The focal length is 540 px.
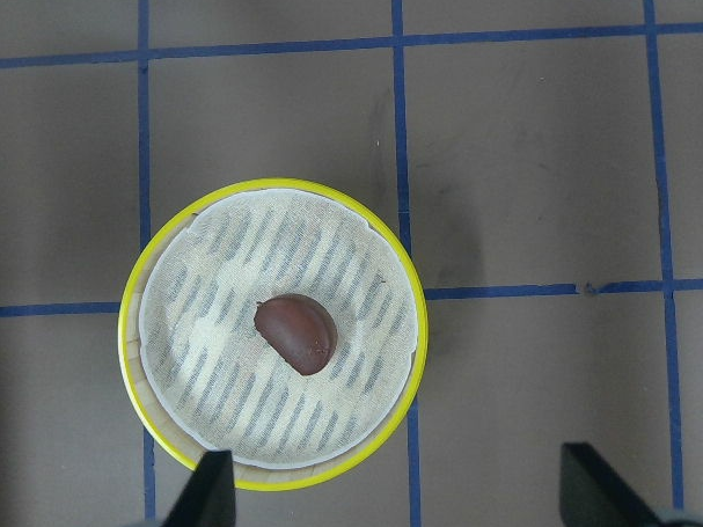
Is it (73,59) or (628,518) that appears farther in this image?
(73,59)

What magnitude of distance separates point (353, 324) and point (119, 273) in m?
0.242

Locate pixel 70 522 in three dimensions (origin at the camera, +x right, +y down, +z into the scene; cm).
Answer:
(-26.4, 24.3, 50.4)

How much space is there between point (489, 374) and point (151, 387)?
11.44 inches

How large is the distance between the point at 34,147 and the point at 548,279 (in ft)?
1.647

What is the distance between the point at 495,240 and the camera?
49.4 centimetres

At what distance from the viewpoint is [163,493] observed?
50.1 centimetres

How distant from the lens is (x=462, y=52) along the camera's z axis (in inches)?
19.65

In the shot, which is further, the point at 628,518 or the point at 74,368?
the point at 74,368

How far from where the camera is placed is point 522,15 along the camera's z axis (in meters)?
0.498

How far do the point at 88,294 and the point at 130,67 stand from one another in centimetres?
22.0

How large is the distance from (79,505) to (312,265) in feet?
1.082

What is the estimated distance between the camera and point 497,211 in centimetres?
49.5

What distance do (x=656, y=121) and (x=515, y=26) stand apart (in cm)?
15.7

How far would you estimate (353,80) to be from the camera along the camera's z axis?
503mm

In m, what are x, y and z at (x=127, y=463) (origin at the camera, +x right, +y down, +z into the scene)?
(-0.209, 0.187, 0.503)

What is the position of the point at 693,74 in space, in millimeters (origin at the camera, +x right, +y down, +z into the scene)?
(318, -176, 490)

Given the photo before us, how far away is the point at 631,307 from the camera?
19.20 inches

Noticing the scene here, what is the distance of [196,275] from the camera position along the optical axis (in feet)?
1.370

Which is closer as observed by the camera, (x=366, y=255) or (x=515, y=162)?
(x=366, y=255)

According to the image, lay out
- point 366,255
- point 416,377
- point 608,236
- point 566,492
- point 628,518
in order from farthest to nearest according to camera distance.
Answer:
point 608,236
point 366,255
point 416,377
point 566,492
point 628,518

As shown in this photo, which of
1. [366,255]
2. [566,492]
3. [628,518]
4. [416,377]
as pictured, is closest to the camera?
[628,518]

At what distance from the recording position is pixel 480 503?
1.605 ft
